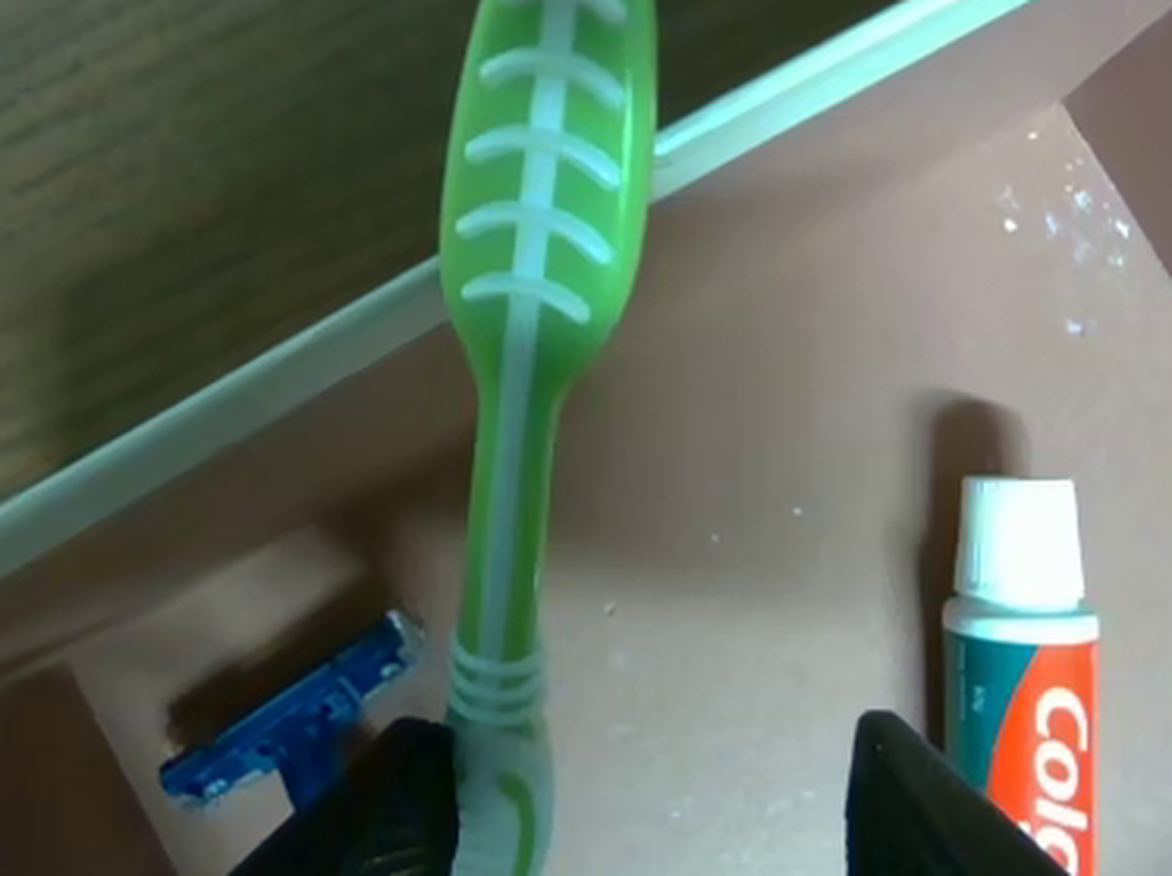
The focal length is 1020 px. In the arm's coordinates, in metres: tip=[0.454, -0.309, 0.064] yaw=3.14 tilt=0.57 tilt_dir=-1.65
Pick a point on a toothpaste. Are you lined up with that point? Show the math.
Toothpaste: pixel (1016, 689)
Where the gripper would land: (599, 669)
Offset right in the image ~ 0.058 m
Offset up in the image ~ 0.000 m
Image right, in the arm's axes = (cos(yaw), sin(yaw)) = (cos(3.14), sin(3.14)) = (-1.000, 0.002)
Image up, in the arm's axes = (-sin(yaw), cos(yaw)) = (-0.002, -1.000)
Move = offset right * image right + offset up * image up = 0.058 * (-1.000, 0.002) + 0.000 * (-0.002, -1.000) = (-0.058, 0.000) m
Goal = tip + move = (0.454, -0.309) + (-0.058, 0.000) = (0.396, -0.309) m
Distance to move = sqrt((-0.058)**2 + 0.000**2) = 0.058 m
Lined up (within 0.02 m)? 0.058 >= 0.02, so no
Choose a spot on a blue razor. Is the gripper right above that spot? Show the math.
Blue razor: pixel (290, 726)
Where the gripper would land: (599, 669)
Offset right in the image ~ -0.046 m
Offset up in the image ~ -0.007 m
Image right, in the arm's axes = (cos(yaw), sin(yaw)) = (cos(3.14), sin(3.14)) = (-1.000, 0.002)
Image up, in the arm's axes = (-sin(yaw), cos(yaw)) = (-0.002, -1.000)
Move = offset right * image right + offset up * image up = -0.046 * (-1.000, 0.002) + (-0.007) * (-0.002, -1.000) = (0.046, 0.007) m
Goal = tip + move = (0.454, -0.309) + (0.046, 0.007) = (0.500, -0.302) m
Distance to move = sqrt(0.046**2 + 0.007**2) = 0.047 m
Lined up (within 0.02 m)? 0.047 >= 0.02, so no
